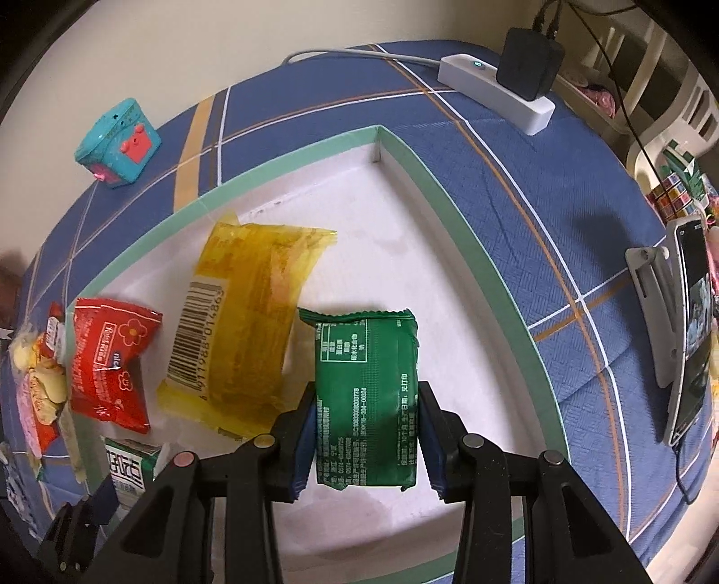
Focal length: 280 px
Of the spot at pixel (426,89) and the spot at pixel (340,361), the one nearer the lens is the spot at pixel (340,361).
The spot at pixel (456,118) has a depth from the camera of eighteen centimetres.
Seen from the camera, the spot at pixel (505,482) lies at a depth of six centimetres.
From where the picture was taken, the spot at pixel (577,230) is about fifteen centimetres away.
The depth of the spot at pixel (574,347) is thirteen centimetres.
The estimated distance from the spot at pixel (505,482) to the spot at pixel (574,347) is twelve centimetres.
